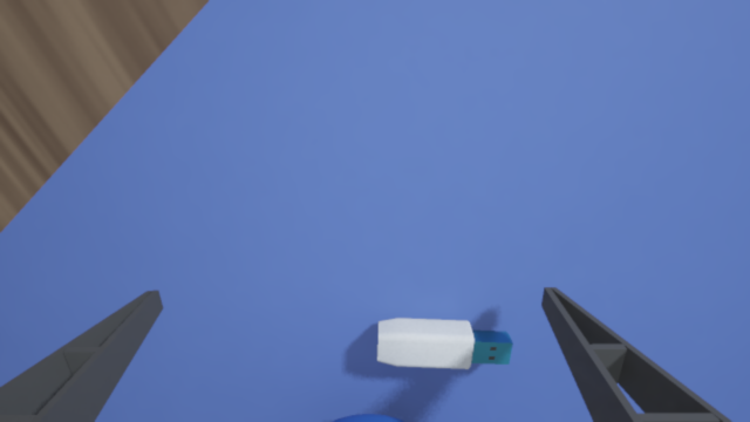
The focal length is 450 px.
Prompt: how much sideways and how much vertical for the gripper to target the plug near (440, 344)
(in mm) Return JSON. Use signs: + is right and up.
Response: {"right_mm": 26, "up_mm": -16}

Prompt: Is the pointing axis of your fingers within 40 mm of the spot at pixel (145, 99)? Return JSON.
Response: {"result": false}

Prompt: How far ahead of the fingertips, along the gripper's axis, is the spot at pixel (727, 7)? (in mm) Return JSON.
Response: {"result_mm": 14}

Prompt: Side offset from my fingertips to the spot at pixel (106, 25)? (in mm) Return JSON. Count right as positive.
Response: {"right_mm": -61}

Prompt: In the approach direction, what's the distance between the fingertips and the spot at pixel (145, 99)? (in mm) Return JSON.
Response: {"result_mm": 14}

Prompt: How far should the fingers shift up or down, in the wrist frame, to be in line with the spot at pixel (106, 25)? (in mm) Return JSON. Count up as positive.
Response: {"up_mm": 70}

